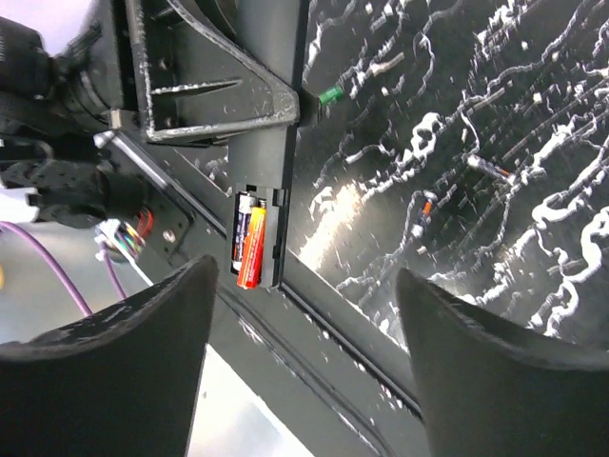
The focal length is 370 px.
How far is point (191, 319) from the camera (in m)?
0.12
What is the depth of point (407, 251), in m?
0.37
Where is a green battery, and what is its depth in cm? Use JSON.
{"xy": [330, 95], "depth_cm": 39.2}
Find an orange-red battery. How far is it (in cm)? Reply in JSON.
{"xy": [248, 278], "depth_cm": 19.8}
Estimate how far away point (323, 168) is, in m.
0.41
